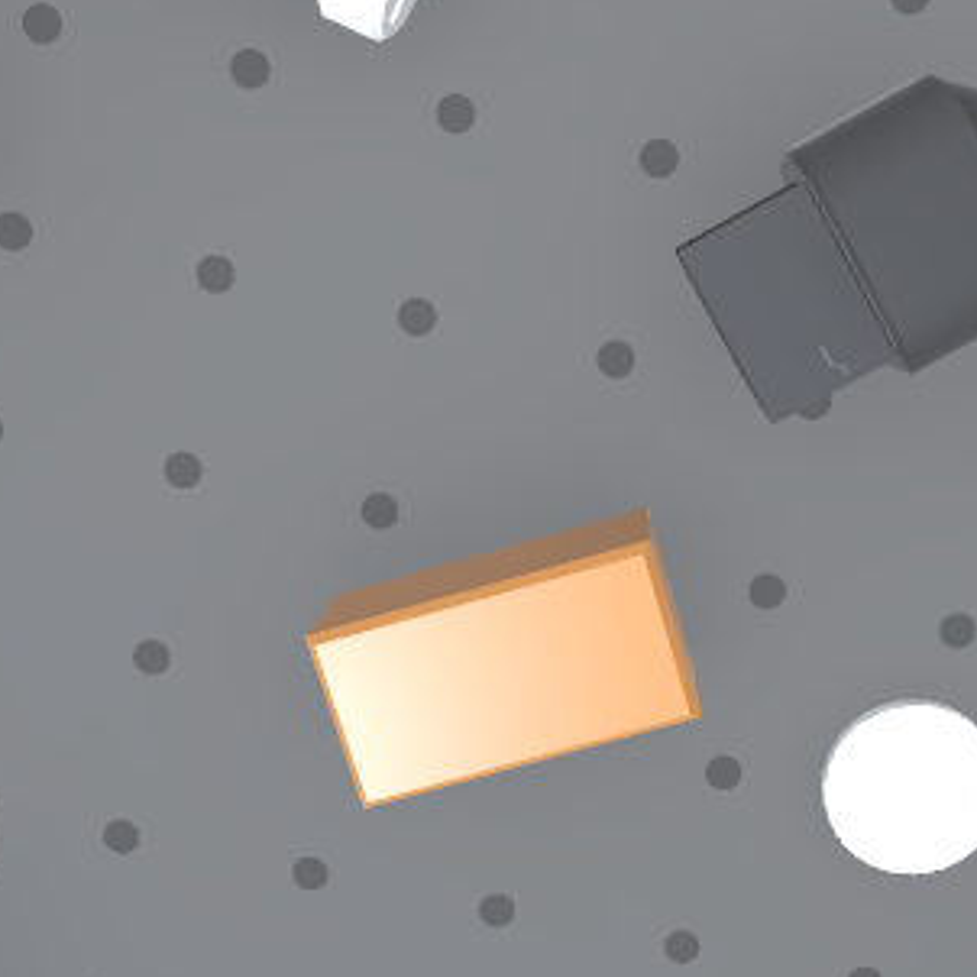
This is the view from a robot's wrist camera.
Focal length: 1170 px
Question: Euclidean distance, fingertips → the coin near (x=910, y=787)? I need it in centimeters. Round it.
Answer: 6 centimeters

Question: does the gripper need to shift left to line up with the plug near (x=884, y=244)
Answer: nope

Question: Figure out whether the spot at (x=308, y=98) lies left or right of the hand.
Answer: left

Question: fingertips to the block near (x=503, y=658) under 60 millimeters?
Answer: yep

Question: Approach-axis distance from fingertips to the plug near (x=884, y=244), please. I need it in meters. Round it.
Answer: 0.02 meters

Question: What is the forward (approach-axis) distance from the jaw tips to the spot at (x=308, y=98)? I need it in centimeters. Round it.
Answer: 4 centimeters

